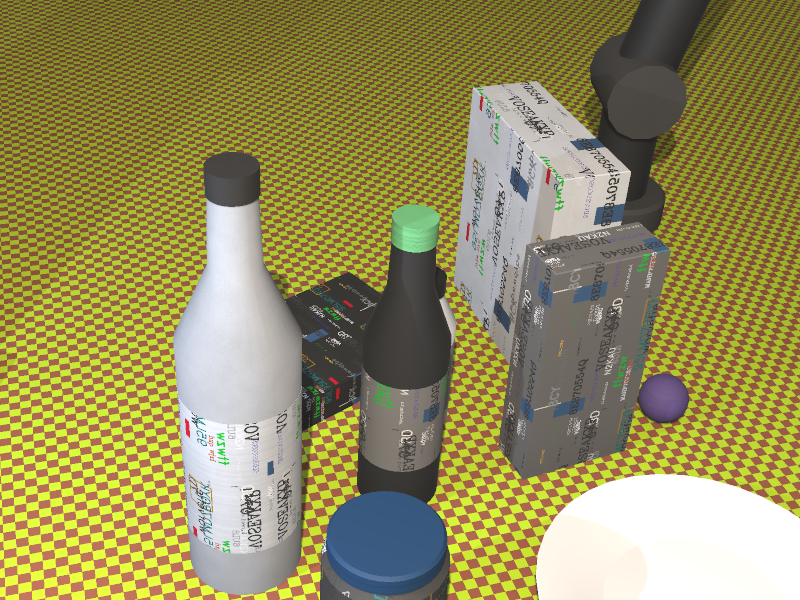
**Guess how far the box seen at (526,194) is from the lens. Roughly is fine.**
Estimated at 87 centimeters.

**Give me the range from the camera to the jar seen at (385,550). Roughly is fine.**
Its depth is about 64 centimeters.

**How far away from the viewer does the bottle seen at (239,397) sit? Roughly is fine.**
64 centimeters or so.

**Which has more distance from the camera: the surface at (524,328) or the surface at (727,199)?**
The more distant is the surface at (727,199).

